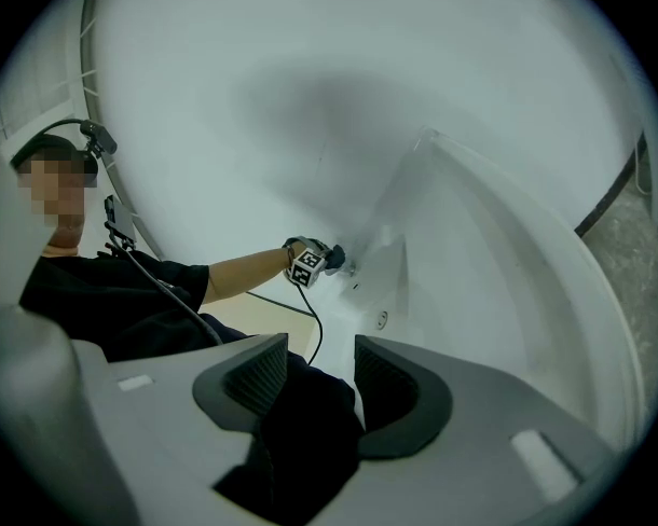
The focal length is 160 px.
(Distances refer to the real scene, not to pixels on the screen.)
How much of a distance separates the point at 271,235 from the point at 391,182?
538 millimetres

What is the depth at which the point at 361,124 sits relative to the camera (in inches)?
12.29

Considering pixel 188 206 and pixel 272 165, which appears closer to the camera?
pixel 272 165

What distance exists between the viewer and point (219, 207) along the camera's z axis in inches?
25.40

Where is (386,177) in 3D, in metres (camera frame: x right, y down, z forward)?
(0.160, -0.234, 0.399)

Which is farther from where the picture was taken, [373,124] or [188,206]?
[188,206]

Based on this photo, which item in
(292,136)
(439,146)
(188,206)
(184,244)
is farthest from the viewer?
(184,244)

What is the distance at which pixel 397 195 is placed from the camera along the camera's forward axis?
417 millimetres

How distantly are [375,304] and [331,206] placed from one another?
1.343ft

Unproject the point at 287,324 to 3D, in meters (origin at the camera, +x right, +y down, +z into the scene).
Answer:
(-0.340, 0.515, 1.277)

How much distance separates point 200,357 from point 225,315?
5.023 feet

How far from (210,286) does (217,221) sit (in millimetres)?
523

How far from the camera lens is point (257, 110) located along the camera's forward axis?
1.038 ft

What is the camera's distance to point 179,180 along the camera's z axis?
1.860ft

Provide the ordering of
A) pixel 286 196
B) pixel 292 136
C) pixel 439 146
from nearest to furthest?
pixel 439 146, pixel 292 136, pixel 286 196

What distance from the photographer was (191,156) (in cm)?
45.6

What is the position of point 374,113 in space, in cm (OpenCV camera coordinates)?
(10.9, -34.4, 28.5)

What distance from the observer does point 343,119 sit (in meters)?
0.311

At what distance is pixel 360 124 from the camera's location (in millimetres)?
313

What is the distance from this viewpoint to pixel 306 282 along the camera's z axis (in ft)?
1.464

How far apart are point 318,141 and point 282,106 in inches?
5.46

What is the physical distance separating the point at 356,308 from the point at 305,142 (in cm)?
66.5

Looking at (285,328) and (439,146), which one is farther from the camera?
(285,328)
